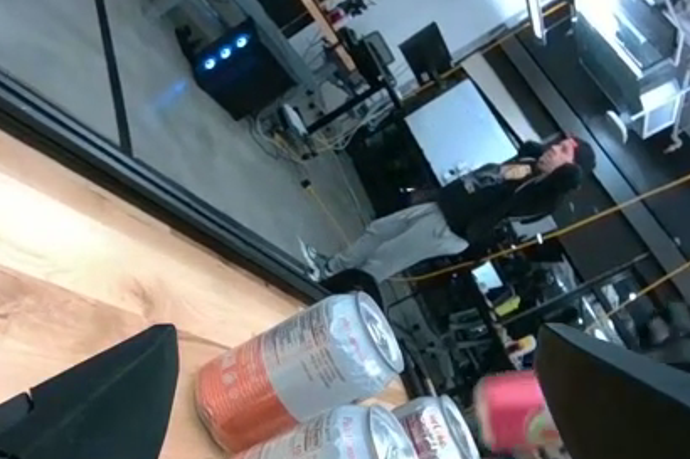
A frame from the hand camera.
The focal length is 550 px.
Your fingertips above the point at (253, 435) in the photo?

yes

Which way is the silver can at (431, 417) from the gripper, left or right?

right

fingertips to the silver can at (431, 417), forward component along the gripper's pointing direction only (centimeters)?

about 21.8 centimeters

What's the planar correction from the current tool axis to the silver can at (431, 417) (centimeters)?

right 7.4 centimeters, then down 17.9 centimeters

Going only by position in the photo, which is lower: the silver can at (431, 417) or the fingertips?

the silver can at (431, 417)

